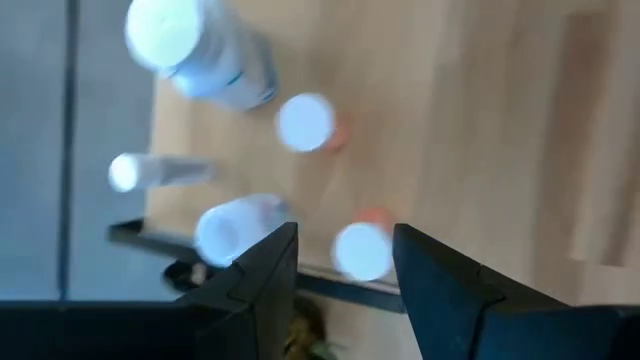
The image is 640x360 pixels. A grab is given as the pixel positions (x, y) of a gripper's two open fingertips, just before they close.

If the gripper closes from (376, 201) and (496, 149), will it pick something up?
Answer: No

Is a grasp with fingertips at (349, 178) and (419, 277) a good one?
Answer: Yes

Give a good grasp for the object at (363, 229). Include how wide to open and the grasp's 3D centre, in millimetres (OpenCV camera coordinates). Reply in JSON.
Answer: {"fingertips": [[327, 242], [410, 234]], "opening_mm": 46, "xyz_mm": [25, 31, 179]}

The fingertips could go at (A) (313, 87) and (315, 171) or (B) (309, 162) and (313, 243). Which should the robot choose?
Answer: A

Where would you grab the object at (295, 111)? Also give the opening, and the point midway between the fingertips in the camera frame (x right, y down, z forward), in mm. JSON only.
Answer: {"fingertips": [[308, 170], [334, 86]], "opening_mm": 48, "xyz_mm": [0, -29, 177]}

